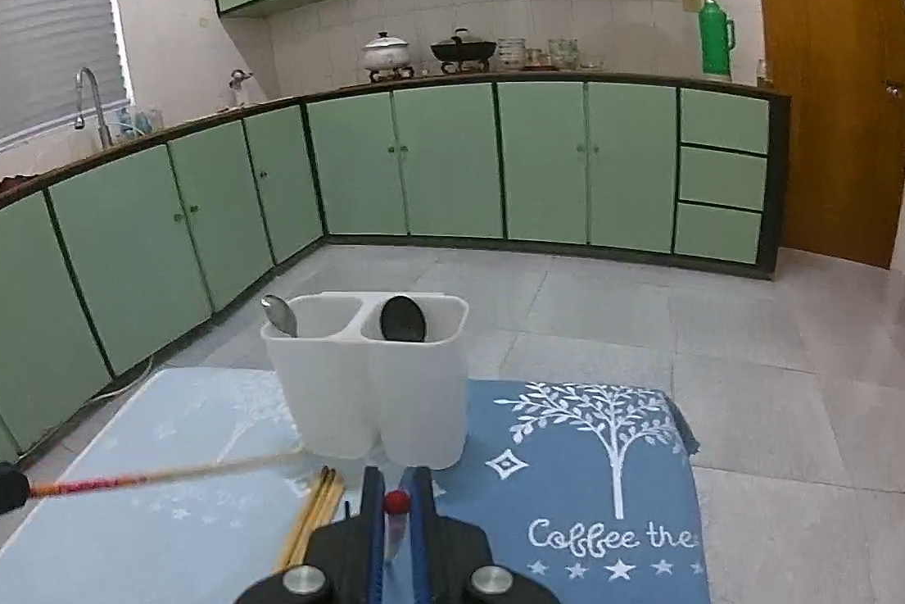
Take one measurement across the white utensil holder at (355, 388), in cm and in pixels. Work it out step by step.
Actual span ~ 14.4 cm
Edge pixels: (279, 377), (465, 381)
Span in pixels = sqrt((465 - 279)**2 + (381 - 377)**2) = 186 px
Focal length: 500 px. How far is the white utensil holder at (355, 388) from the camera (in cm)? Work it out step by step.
Distance from the camera = focal length * actual span / span in pixels = 500 * 14.4 / 186 = 38.7 cm
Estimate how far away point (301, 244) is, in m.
2.368
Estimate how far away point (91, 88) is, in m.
1.619
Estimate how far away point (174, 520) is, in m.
0.380
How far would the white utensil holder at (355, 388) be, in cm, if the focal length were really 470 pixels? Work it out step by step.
Distance from the camera = focal length * actual span / span in pixels = 470 * 14.4 / 186 = 36.4 cm
